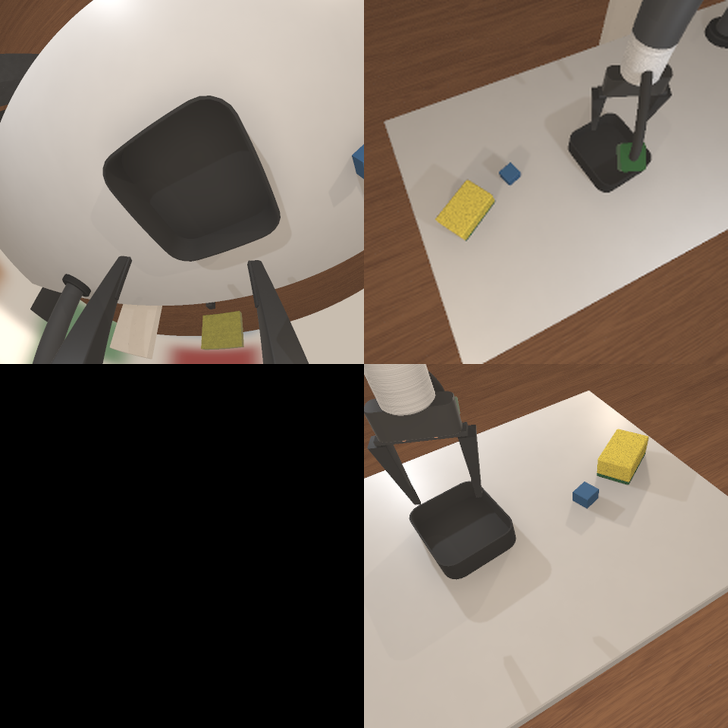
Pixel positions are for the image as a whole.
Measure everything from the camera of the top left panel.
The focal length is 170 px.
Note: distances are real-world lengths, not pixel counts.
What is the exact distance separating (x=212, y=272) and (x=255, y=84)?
0.252 meters

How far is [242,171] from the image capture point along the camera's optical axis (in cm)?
15.4

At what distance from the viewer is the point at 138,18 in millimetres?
102

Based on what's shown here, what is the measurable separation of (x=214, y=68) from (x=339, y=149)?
0.499 feet

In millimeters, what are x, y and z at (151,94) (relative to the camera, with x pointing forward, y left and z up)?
(136, 28, 76)

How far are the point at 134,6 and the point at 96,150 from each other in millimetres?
152

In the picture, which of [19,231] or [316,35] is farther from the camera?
[19,231]

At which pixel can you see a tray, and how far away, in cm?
(194, 181), 16.6 cm

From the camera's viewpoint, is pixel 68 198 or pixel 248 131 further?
pixel 68 198

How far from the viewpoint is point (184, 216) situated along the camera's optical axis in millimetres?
189

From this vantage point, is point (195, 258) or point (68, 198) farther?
point (68, 198)

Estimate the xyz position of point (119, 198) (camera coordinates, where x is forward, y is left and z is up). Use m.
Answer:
(0.149, 0.056, -0.015)

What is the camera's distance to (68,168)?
18.8 centimetres

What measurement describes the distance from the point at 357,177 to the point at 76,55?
35.1 cm

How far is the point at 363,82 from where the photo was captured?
85 mm

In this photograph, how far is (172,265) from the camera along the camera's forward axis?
9.58 inches

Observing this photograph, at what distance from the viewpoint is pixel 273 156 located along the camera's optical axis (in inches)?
5.70

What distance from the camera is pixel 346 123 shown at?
0.365 feet
